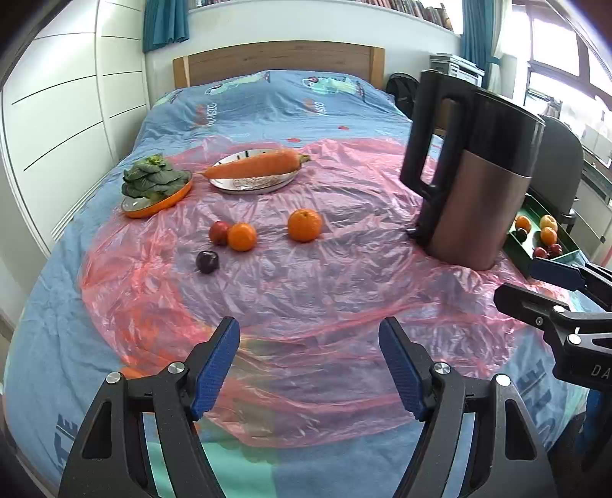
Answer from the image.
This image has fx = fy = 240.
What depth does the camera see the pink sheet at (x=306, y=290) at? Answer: Around 24.7 cm
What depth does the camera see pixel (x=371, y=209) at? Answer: Around 34.3 cm
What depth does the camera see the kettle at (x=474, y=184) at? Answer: Around 20.6 cm
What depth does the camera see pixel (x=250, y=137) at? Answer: Around 65.7 cm
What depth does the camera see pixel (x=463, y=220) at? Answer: Around 23.9 cm
